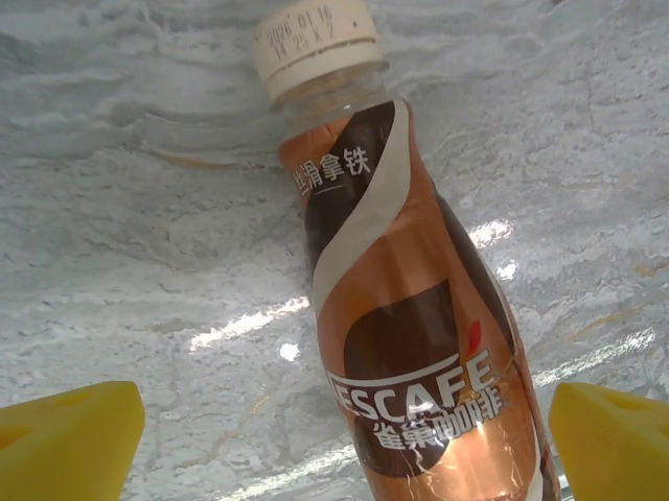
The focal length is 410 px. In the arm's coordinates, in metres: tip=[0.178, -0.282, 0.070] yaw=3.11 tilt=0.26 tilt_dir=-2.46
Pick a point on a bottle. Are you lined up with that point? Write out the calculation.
Bottle: pixel (421, 347)
Where the gripper would land: (334, 372)
Error right in the picture ≈ 0.019 m
Error up in the picture ≈ 0.012 m
Picture right, in the arm's axes = (cos(yaw), sin(yaw)) = (cos(3.11), sin(3.11)) = (-1.000, 0.032)
Picture up, in the arm's axes = (-sin(yaw), cos(yaw)) = (-0.032, -1.000)
Move = error right × picture right + error up × picture up = 0.019 × (-1.000, 0.032) + 0.012 × (-0.032, -1.000) = (-0.019, -0.011) m
New position = tip + move = (0.178, -0.282) + (-0.019, -0.011) = (0.159, -0.293) m
Length of the move = √((-0.019)² + (-0.011)²) = 0.022 m
Lined up (within 0.02 m)? 0.022 ≥ 0.02, so no
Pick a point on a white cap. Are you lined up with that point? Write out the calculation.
White cap: pixel (312, 39)
Where the gripper would land: (334, 372)
Error right in the picture ≈ -0.003 m
Error up in the picture ≈ 0.081 m
Picture right, in the arm's axes = (cos(yaw), sin(yaw)) = (cos(3.11), sin(3.11)) = (-1.000, 0.032)
Picture up, in the arm's axes = (-sin(yaw), cos(yaw)) = (-0.032, -1.000)
Move = error right × picture right + error up × picture up = -0.003 × (-1.000, 0.032) + 0.081 × (-0.032, -1.000) = (0.000, -0.081) m
New position = tip + move = (0.178, -0.282) + (0.000, -0.081) = (0.178, -0.363) m
Length of the move = √(0.000² + (-0.081)²) = 0.081 m
Lined up (within 0.02 m)? 0.081 ≥ 0.02, so no
